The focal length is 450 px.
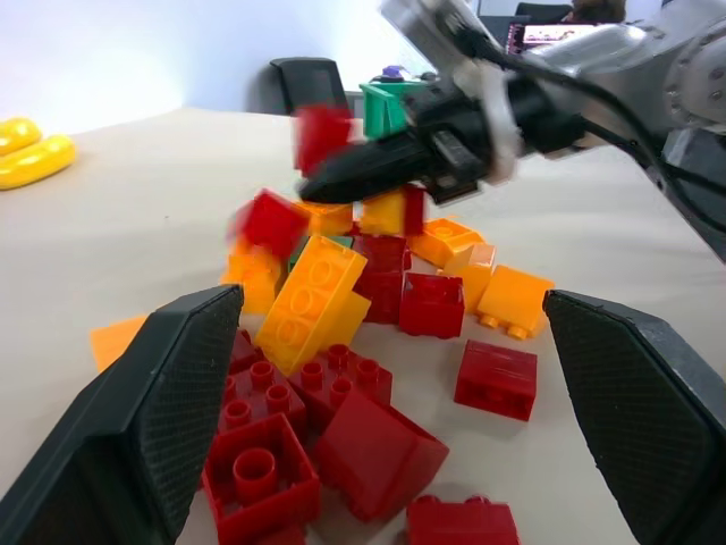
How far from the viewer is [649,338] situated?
0.071m

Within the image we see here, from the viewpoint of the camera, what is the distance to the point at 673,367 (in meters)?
0.066

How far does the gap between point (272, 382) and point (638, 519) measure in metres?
0.140

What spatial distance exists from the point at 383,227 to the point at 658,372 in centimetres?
20.1

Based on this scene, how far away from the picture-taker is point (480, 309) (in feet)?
0.859

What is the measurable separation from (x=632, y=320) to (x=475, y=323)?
191 millimetres

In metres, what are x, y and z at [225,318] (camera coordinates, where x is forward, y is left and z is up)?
(0.092, 0.028, -0.009)

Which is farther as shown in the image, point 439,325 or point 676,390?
point 439,325

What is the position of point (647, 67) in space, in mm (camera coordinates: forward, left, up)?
(224, -145, 105)

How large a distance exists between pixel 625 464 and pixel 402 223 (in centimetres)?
19.8

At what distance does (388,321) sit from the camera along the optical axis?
0.873ft

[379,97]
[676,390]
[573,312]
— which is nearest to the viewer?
[676,390]

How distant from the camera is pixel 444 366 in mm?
241

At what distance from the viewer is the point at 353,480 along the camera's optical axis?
5.94 inches

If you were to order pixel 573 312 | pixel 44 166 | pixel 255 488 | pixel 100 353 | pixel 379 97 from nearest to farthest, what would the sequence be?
pixel 573 312 → pixel 255 488 → pixel 100 353 → pixel 44 166 → pixel 379 97

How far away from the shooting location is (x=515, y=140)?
0.733 feet

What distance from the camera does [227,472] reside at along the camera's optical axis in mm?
154

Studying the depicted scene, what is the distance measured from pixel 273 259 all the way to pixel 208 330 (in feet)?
0.542

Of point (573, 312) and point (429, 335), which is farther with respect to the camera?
point (429, 335)

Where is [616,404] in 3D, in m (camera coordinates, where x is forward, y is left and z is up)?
(0.076, -0.044, -0.023)

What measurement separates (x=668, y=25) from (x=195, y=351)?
0.930ft

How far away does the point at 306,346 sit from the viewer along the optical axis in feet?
0.673

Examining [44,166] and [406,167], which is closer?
[406,167]
